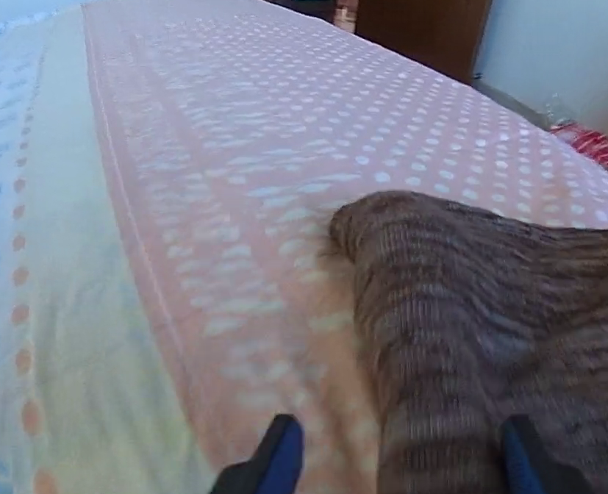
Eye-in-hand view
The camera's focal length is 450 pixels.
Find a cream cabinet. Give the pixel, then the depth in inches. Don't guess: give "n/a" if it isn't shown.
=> n/a
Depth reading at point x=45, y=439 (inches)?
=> 5.5 inches.
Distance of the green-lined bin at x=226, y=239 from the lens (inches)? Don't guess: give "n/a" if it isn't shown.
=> n/a
